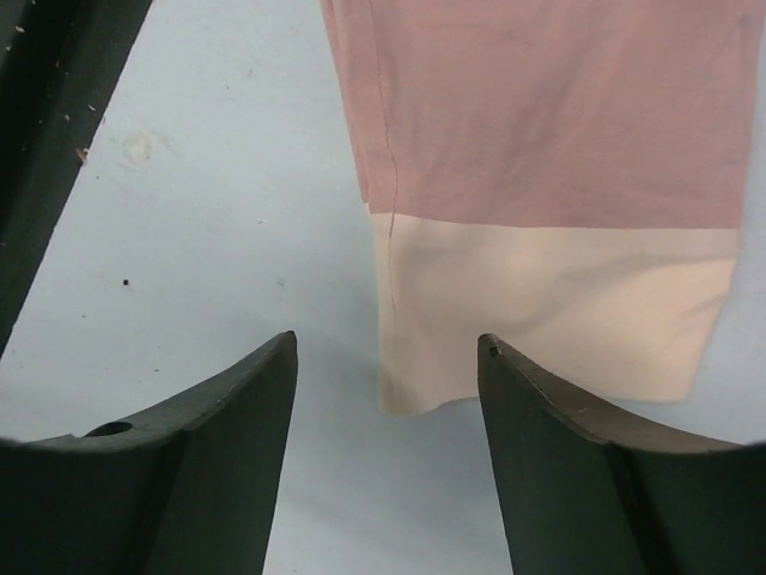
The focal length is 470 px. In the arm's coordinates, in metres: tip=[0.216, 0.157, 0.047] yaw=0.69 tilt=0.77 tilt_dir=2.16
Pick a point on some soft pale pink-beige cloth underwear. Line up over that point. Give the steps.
Soft pale pink-beige cloth underwear: pixel (552, 149)
Where the gripper would land: (376, 320)
Offset right in the image ≈ 0.070 m
Offset up in the image ≈ 0.068 m
Image right, in the arm's axes = (cos(yaw), sin(yaw)) = (cos(0.69), sin(0.69)) = (0.771, 0.637)
Image up, in the arm's axes = (-sin(yaw), cos(yaw)) = (-0.637, 0.771)
Move = offset right * image right + offset up * image up = 0.070 * (0.771, 0.637) + 0.068 * (-0.637, 0.771) = (0.011, 0.097) m
Target = tip + move = (0.216, 0.157) + (0.011, 0.097) = (0.227, 0.254) m
Distance to move = sqrt(0.011^2 + 0.097^2) = 0.098 m
Lined up already (within 0.02 m)? 0.098 >= 0.02, so no
